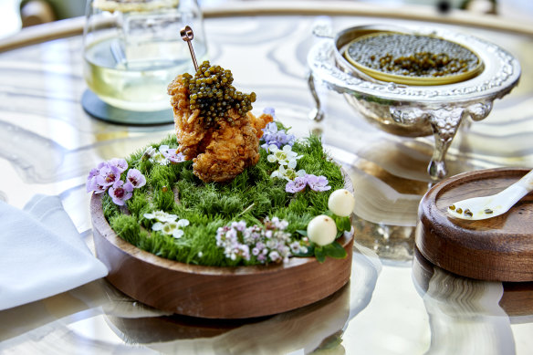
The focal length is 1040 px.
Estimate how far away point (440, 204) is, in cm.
69.6
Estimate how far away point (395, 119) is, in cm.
77.7
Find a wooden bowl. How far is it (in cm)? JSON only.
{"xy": [214, 280], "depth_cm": 61.3}
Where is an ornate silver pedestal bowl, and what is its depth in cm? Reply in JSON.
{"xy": [413, 99], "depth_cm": 76.6}
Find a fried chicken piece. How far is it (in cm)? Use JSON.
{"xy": [216, 139], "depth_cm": 69.5}
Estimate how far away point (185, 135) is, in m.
0.698
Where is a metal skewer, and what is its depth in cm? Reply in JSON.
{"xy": [188, 39], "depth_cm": 70.4}
